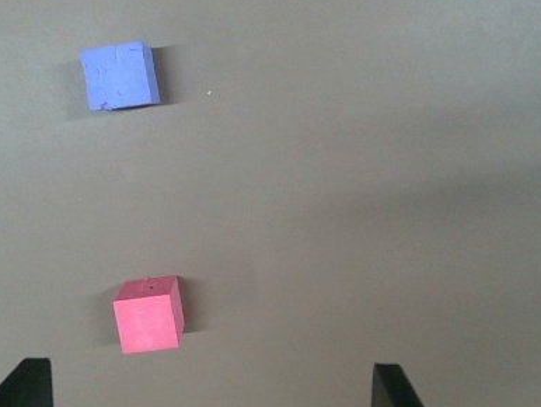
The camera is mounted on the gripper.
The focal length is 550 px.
Starting from the centre of the picture, which direction leads away from the red-pink cube at (147, 305), right or left?
Right.
A caption banner slides in from one edge of the photo. From which edge, top or bottom, must it come to cover the purple-blue cube at (119, 70) before the red-pink cube at (147, 305)?
Top.
